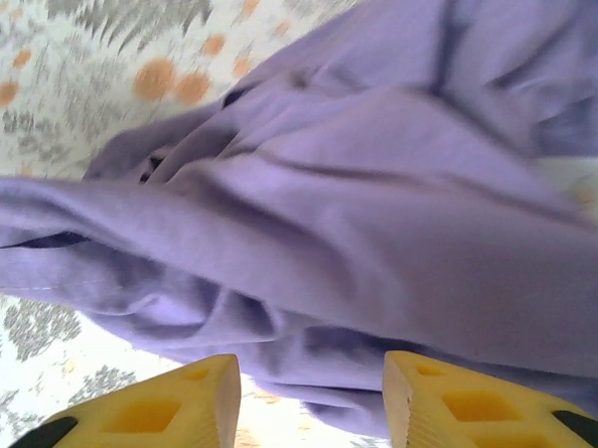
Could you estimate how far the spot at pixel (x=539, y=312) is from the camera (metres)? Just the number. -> 0.130
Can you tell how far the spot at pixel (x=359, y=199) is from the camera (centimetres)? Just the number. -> 13.7
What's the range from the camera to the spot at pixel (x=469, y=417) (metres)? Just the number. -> 0.072
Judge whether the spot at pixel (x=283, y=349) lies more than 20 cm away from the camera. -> no
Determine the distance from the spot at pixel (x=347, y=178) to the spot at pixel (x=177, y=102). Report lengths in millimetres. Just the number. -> 211
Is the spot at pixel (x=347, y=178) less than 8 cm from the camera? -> no
